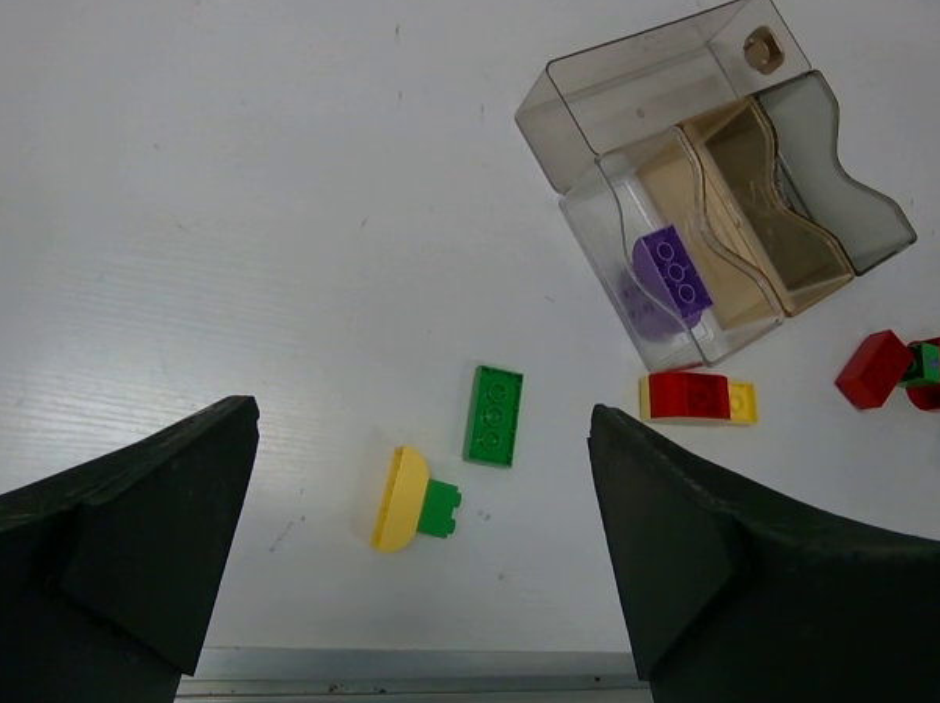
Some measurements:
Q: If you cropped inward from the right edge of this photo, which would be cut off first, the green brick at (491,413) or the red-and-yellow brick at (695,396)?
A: the red-and-yellow brick
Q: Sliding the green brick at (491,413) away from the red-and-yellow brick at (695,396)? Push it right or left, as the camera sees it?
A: left
